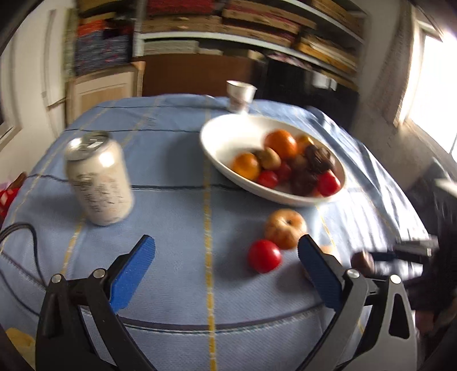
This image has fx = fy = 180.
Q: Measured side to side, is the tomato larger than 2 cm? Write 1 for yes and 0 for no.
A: 1
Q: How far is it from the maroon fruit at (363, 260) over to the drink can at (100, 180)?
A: About 26.8 cm
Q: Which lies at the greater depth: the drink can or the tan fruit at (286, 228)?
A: The tan fruit
